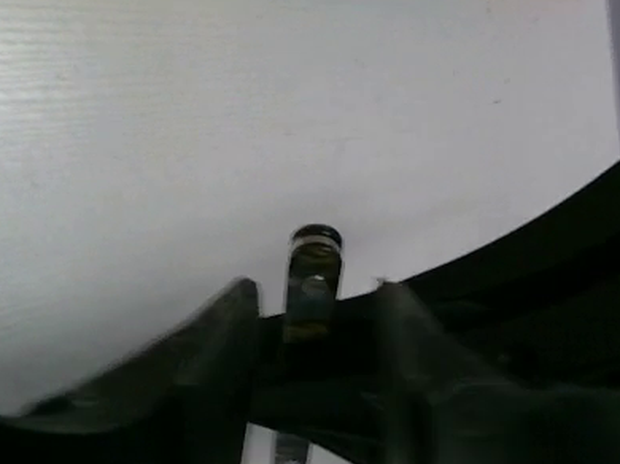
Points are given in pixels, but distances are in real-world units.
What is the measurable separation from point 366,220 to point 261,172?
0.276 ft

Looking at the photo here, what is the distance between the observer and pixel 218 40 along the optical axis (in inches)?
13.35

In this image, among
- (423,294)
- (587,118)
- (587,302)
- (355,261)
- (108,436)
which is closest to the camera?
(108,436)

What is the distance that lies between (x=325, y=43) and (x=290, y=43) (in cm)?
2.7

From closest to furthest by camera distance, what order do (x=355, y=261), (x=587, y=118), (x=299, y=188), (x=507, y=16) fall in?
(x=299, y=188)
(x=355, y=261)
(x=507, y=16)
(x=587, y=118)

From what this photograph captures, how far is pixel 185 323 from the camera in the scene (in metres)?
0.11

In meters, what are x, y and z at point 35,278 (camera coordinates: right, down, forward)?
(-0.124, 0.021, 0.288)

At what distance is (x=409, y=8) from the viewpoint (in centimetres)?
42.4

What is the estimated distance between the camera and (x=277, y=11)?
14.20 inches

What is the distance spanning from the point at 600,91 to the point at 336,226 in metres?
0.34

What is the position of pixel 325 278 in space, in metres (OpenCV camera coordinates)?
(0.004, 0.010, 0.140)

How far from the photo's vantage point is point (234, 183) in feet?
1.14

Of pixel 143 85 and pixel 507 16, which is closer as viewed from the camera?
pixel 143 85

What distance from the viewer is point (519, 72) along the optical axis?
0.50 meters

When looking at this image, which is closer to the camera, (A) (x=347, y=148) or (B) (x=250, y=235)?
(B) (x=250, y=235)

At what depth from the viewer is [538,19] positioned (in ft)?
1.68

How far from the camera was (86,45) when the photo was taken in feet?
0.98

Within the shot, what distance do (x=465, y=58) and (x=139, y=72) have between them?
25.3 cm

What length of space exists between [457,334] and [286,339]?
0.198 feet

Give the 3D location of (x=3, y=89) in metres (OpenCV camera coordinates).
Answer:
(-0.134, -0.063, 0.278)

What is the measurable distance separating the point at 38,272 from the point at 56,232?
20 millimetres

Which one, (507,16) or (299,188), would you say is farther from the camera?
(507,16)

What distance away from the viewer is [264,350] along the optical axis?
162 millimetres
